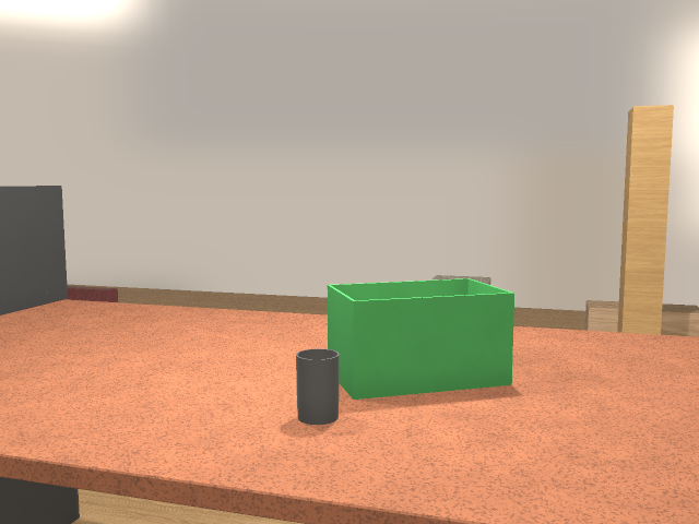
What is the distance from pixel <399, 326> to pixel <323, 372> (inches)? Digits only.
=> 6.8
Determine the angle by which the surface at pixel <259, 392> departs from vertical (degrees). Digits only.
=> 90
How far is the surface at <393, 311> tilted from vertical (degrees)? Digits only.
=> 0
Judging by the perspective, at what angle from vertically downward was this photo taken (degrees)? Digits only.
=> 83
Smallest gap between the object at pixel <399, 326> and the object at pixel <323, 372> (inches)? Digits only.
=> 2.4
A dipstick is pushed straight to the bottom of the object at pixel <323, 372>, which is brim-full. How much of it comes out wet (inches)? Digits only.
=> 3.3
